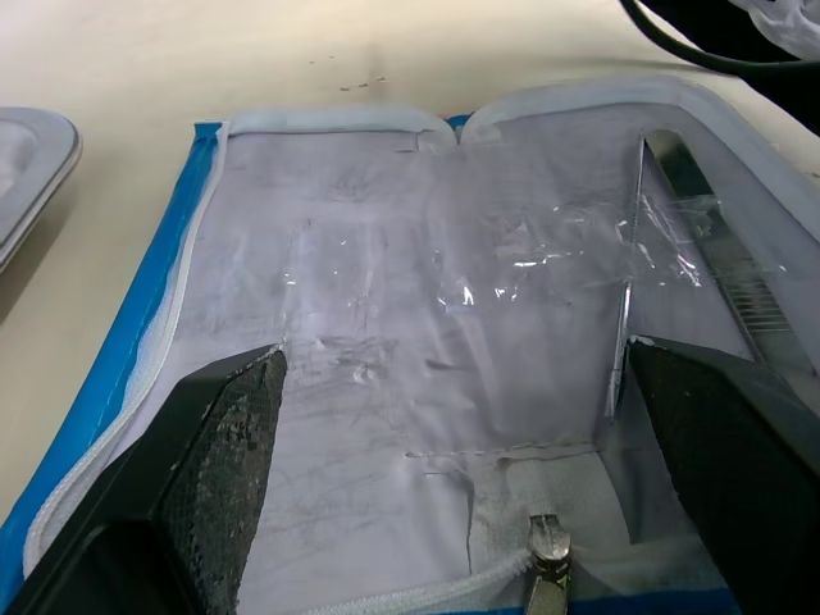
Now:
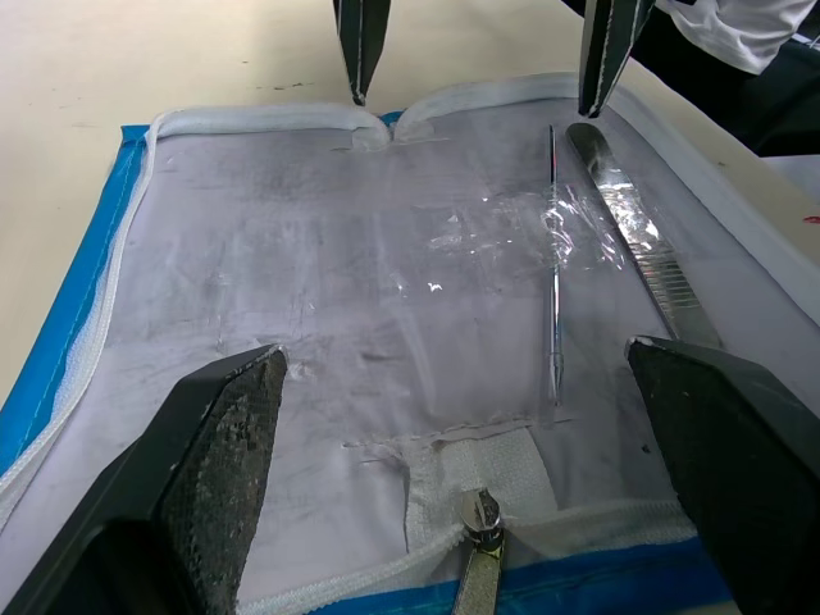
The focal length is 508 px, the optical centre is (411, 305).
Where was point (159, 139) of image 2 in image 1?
[230, 136]
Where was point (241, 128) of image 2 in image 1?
[309, 128]
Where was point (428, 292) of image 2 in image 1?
[494, 302]
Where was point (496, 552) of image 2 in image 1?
[562, 582]
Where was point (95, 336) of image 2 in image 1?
[165, 329]
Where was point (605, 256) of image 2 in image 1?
[684, 272]
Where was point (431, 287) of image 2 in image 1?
[497, 297]
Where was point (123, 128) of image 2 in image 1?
[196, 125]
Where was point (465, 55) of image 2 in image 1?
[535, 57]
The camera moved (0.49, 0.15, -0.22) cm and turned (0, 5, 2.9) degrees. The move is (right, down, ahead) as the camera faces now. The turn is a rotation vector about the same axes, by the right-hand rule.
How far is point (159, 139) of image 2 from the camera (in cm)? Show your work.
Match in image 1: (230, 136)
Lens distortion: small
With the camera's turn undone = (230, 136) rotated by (0, -5, -2.9) degrees = (170, 141)
Shift in x = 170 − 159 = 11 px
Pixels from centre = 170 − 411 = -241 px
Depth = (focal length × move right − pixels from centre × move ahead) ÷ shift = (508 × 0.49 − (-241) × (-0.22)) ÷ 11 = (248.92 − 53.02) ÷ 11 = 195.9 ÷ 11 = 17.8 cm
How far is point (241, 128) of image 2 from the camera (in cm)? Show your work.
Match in image 1: (309, 128)
Lens distortion: small
With the camera's turn undone = (309, 128) rotated by (0, -5, -2.9) degrees = (253, 131)
Shift in x = 253 − 241 = 12 px
Pixels from centre = 253 − 411 = -158 px
Depth = (focal length × move right − pixels from centre × move ahead) ÷ shift = (508 × 0.49 − (-158) × (-0.22)) ÷ 12 = (248.92 − 34.76) ÷ 12 = 214.16 ÷ 12 = 17.8 cm
